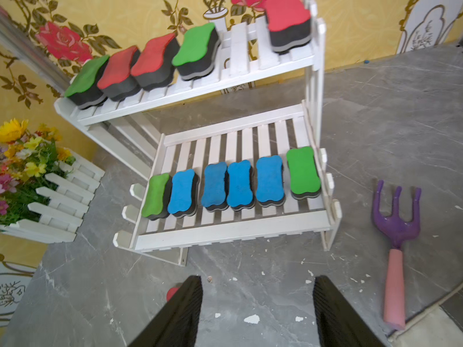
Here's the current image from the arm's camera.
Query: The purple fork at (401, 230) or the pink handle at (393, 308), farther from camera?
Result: The purple fork.
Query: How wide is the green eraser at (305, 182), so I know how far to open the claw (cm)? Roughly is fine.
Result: Approximately 3 centimetres.
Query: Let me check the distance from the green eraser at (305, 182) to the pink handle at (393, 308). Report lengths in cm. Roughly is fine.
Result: Approximately 21 centimetres.
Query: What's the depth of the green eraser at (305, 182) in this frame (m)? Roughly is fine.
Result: Approximately 0.26 metres.
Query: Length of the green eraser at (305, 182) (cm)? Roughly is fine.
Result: Approximately 7 centimetres.
